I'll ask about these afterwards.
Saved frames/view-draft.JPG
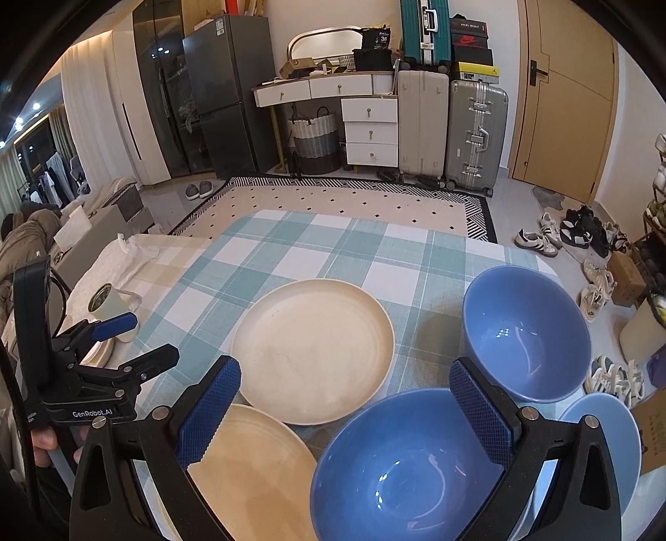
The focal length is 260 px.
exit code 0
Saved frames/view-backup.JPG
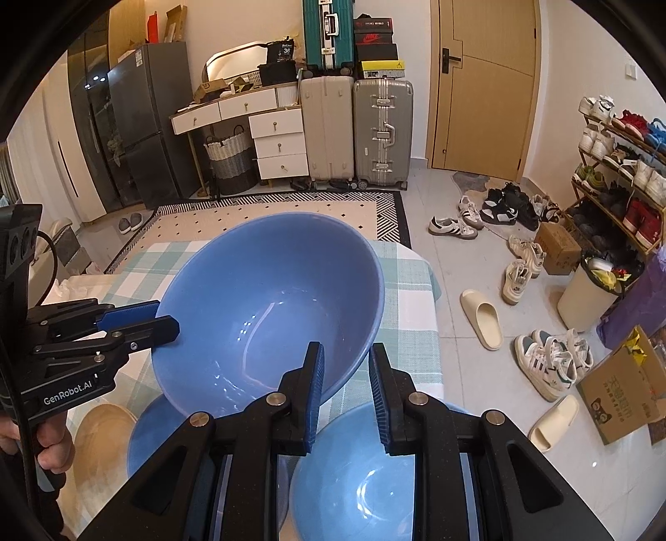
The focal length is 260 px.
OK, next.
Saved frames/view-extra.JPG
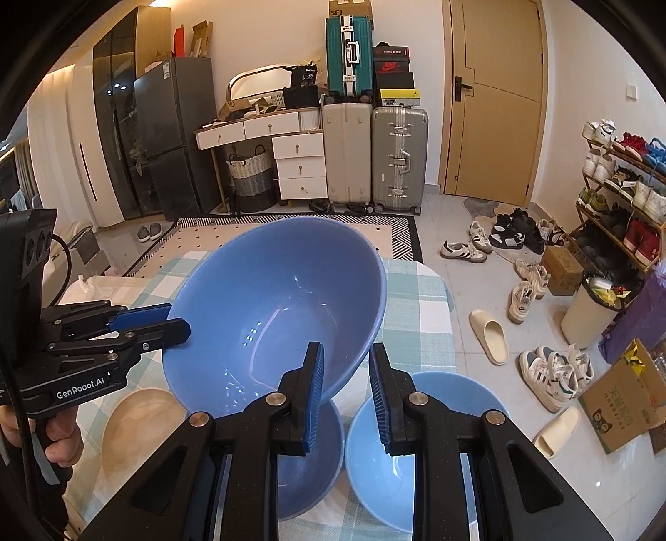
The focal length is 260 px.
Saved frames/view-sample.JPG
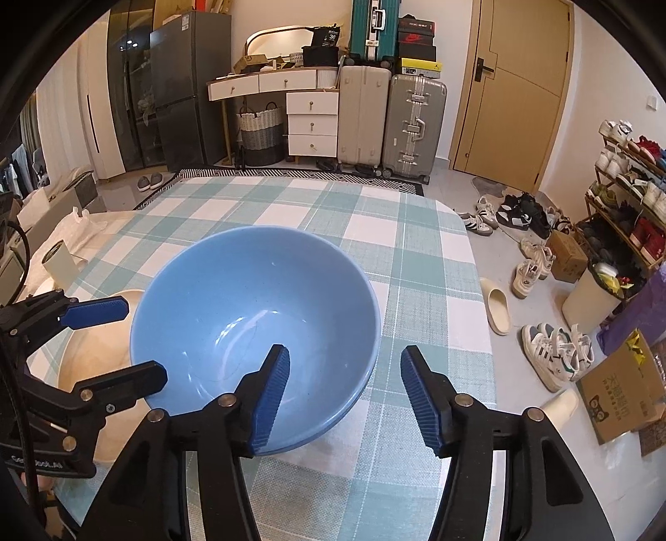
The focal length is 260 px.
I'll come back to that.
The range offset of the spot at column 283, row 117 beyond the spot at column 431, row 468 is 149.4 cm.
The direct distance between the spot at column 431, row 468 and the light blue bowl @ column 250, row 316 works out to 22.3 cm.
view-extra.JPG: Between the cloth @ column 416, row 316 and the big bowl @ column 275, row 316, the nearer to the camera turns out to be the big bowl.
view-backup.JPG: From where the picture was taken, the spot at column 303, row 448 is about 6.2 cm away.
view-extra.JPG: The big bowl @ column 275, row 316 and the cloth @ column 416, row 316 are 30.6 cm apart.
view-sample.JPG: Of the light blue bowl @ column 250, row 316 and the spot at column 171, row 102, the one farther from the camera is the spot at column 171, row 102.
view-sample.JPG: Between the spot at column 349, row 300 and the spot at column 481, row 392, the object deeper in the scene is the spot at column 481, row 392.
